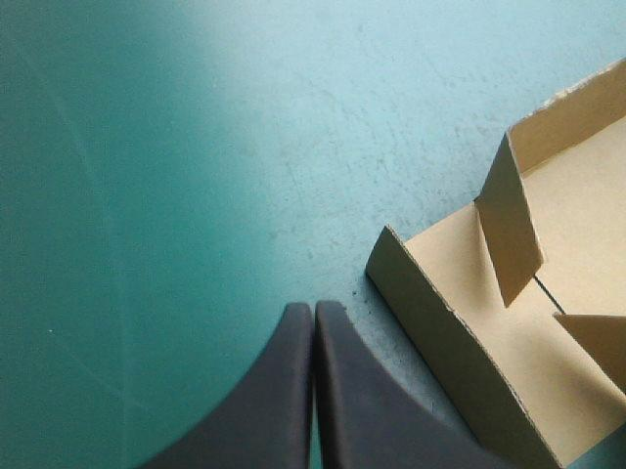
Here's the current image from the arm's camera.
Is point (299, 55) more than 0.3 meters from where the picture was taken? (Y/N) Y
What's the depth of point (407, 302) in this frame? Estimated at 0.318 meters.
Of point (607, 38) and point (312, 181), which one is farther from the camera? The farther one is point (607, 38).
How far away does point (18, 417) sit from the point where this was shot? I'd estimate 0.321 meters.
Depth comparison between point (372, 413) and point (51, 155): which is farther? That's point (51, 155).
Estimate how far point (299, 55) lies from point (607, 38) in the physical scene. roughly 0.281 meters
